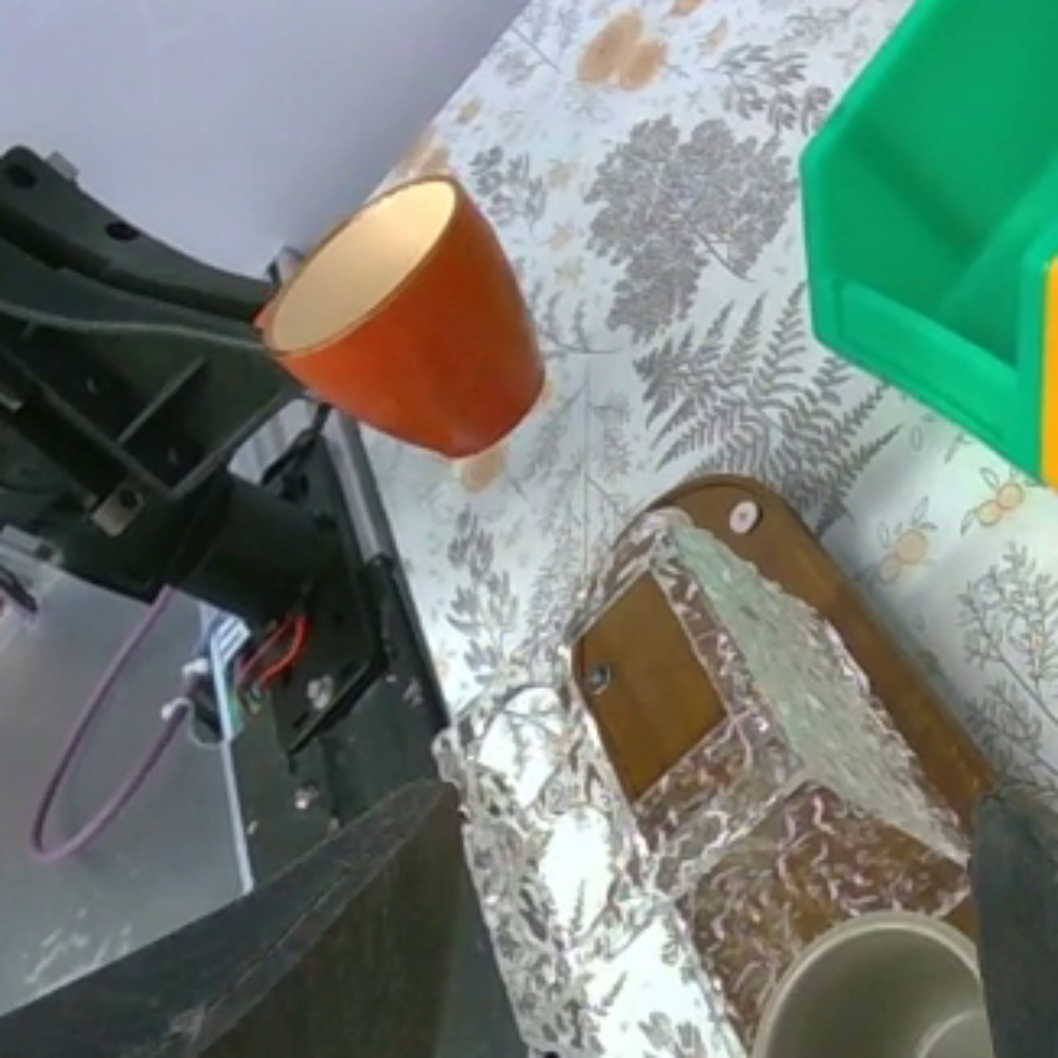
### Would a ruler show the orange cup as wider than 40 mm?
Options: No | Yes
Yes

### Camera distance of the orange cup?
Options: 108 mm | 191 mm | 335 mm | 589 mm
335 mm

